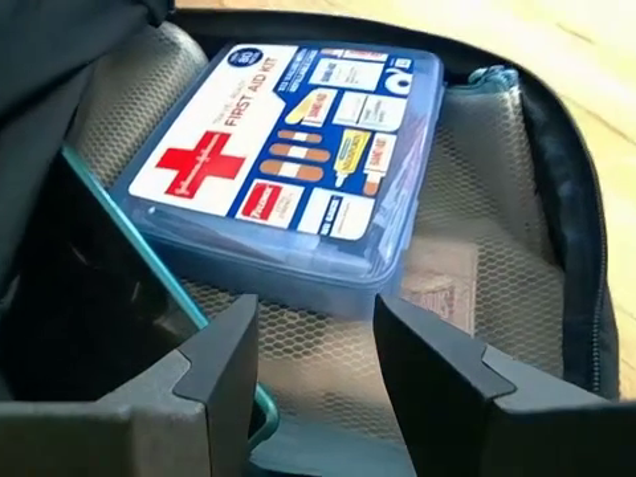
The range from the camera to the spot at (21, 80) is 0.16 m.
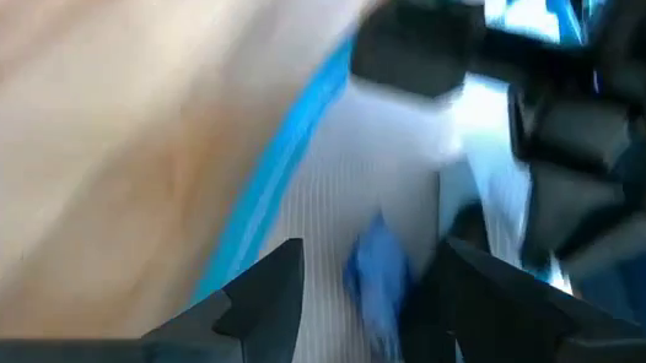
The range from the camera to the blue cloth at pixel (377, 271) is 0.16 m.
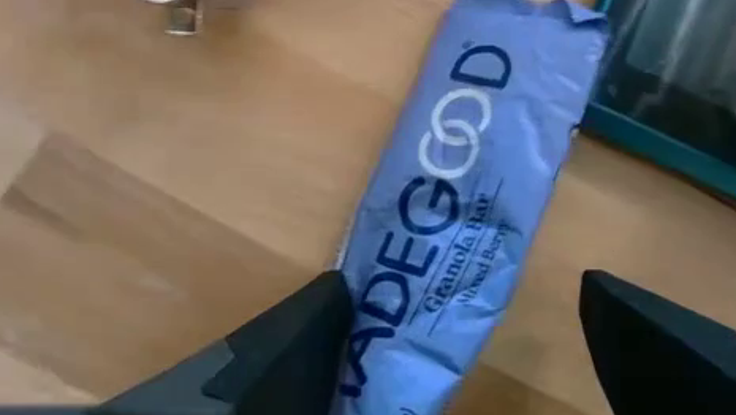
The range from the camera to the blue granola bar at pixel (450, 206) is 0.10 m.
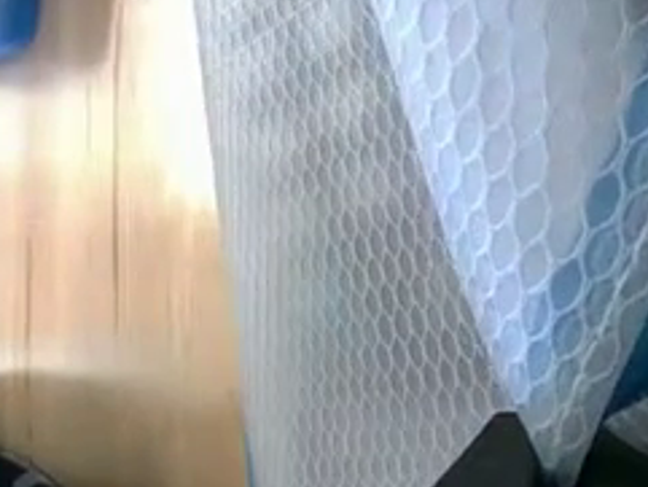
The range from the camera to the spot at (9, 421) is 0.36 m.
